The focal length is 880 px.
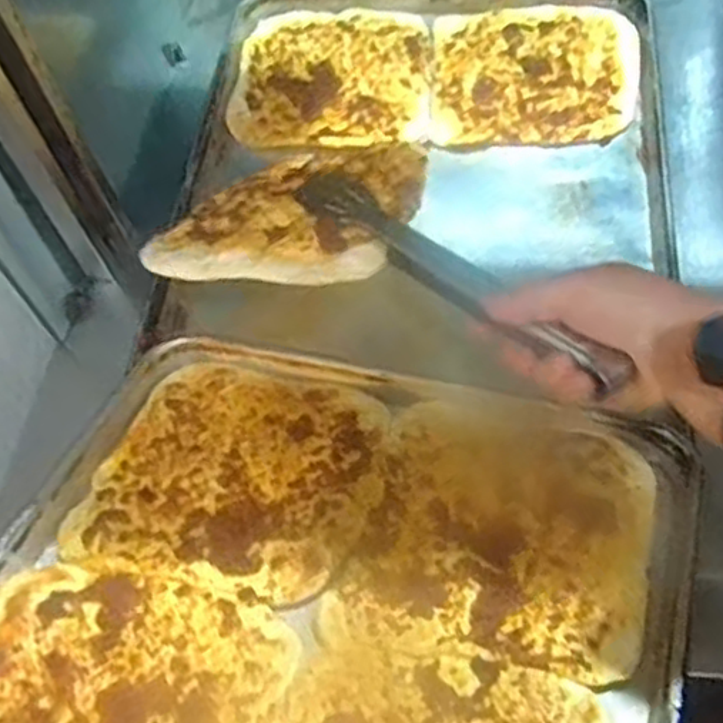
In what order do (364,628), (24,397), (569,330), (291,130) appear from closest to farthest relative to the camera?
(569,330)
(364,628)
(24,397)
(291,130)

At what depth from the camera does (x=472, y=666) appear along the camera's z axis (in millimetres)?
478

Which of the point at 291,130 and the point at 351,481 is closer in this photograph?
the point at 351,481

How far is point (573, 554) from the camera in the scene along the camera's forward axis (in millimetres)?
523

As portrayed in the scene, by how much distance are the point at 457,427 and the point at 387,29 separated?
45.5 cm

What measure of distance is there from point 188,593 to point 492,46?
1.899 feet

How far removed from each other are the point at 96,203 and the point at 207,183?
94mm

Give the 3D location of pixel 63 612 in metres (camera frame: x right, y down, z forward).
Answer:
(-0.173, 0.148, 0.531)

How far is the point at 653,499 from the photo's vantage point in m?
0.539

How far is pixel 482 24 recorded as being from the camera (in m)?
0.851

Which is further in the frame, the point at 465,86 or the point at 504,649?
the point at 465,86

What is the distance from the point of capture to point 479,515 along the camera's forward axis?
0.551m

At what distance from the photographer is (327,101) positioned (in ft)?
2.725

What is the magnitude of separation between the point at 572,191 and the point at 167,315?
351 millimetres

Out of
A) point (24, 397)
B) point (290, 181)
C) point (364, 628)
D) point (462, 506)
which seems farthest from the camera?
point (24, 397)

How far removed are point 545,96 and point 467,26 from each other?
12.1cm

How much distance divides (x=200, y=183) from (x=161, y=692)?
0.445 meters

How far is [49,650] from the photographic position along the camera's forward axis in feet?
1.682

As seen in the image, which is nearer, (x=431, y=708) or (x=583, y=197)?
(x=431, y=708)

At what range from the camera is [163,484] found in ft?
1.946

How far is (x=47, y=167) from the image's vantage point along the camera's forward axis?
0.666m

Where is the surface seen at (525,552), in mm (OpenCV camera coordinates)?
(101, 118, 531)

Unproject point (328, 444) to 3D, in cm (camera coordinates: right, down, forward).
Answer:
(-2.1, 5.6, 59.3)
